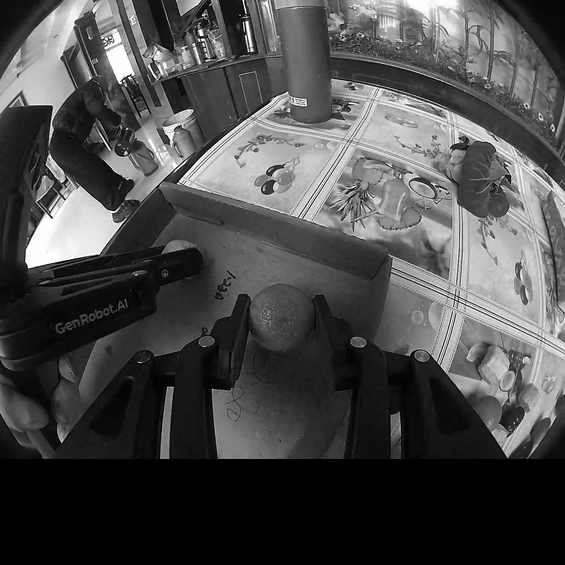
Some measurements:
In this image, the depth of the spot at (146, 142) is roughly 2137 mm.
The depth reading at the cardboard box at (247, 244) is 170 mm.
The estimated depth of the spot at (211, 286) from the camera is 155 mm.
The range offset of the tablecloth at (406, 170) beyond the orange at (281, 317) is 95 mm.
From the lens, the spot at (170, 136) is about 1403 mm away.
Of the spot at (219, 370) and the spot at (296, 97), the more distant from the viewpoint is the spot at (296, 97).
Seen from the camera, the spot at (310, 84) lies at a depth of 227 mm.
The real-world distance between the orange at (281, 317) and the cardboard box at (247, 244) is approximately 79 mm.
